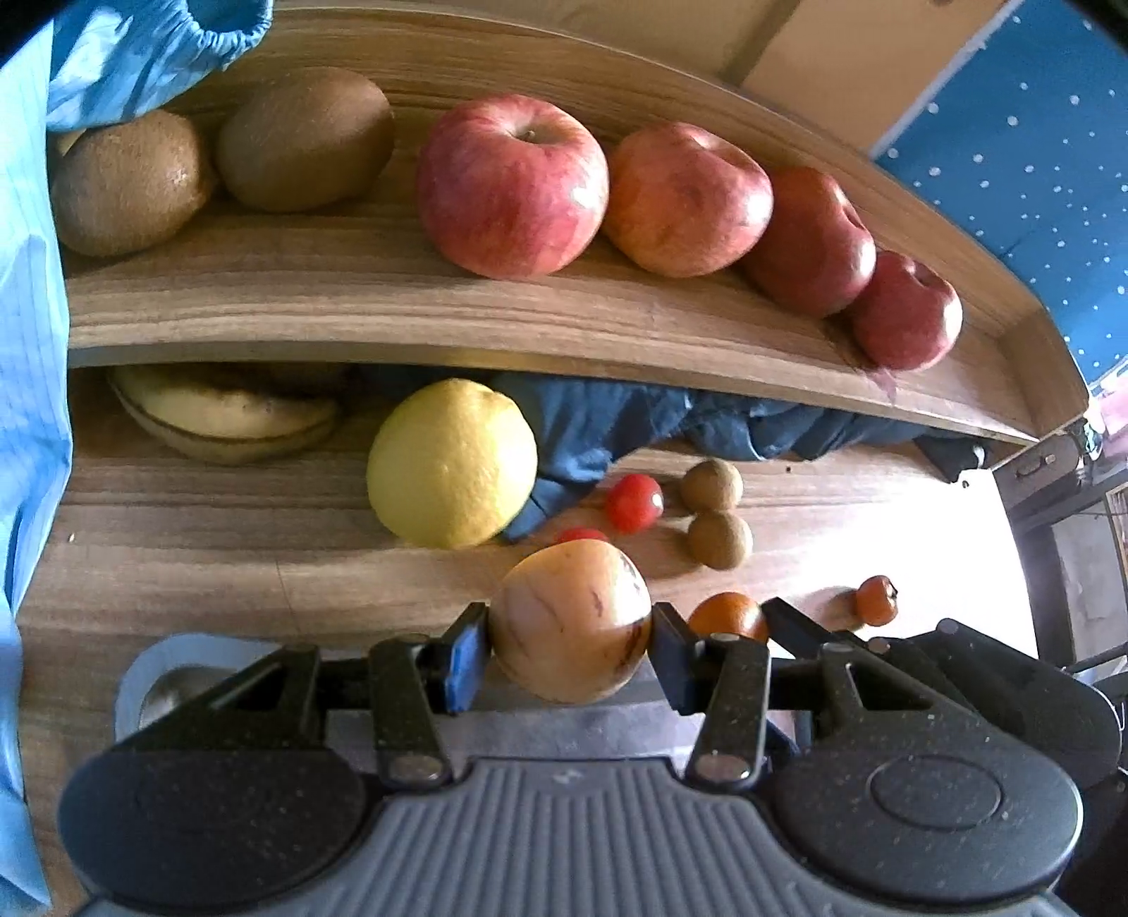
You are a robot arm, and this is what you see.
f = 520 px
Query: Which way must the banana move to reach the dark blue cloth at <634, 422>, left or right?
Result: right
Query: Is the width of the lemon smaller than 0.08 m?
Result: Yes.
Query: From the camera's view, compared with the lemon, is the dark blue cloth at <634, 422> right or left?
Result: right
